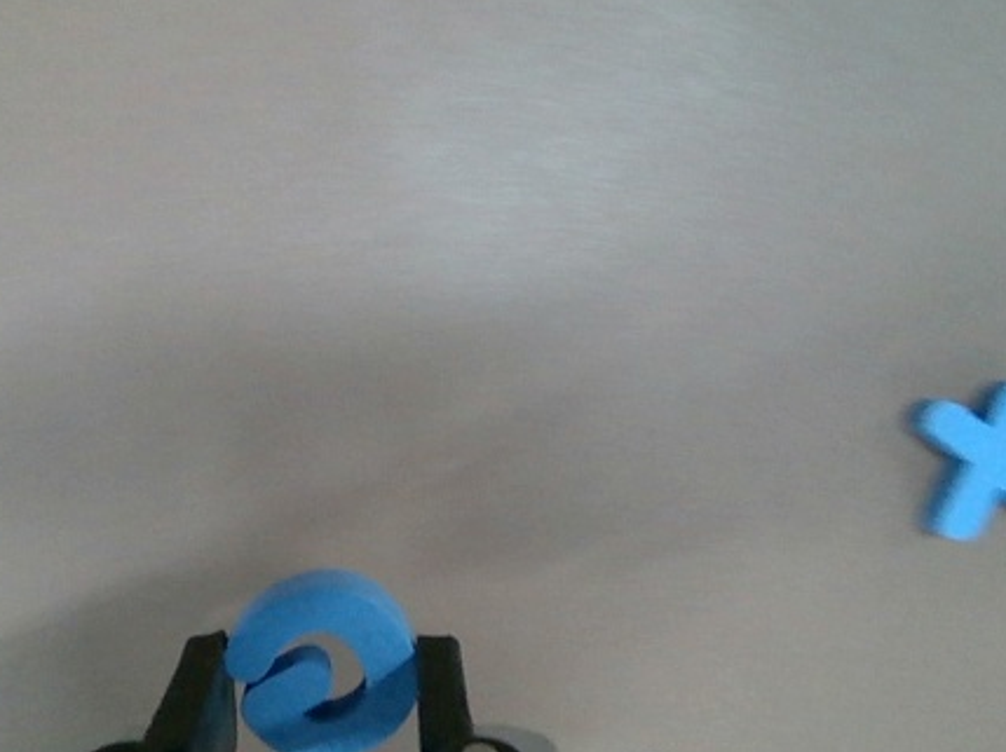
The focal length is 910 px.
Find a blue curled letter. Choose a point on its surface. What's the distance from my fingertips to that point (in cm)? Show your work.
Where the fingertips would meet: at (322, 682), depth ≈ 16.4 cm
Blue curled letter: at (291, 713), depth ≈ 14.3 cm
Ahead = object depth - fingertip depth = 14.3 - 16.4 = -2.1 cm
Right of the fingertips ≈ -0.4 cm
Down from the fingertips ≈ -0.3 cm
Straight-line distance = √(ahead² + right² + down²) = √((-2.1)² + (-0.4)² + (-0.3)²) = 2.2 cm
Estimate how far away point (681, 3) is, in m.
0.20
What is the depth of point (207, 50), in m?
0.20
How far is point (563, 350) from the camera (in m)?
0.20
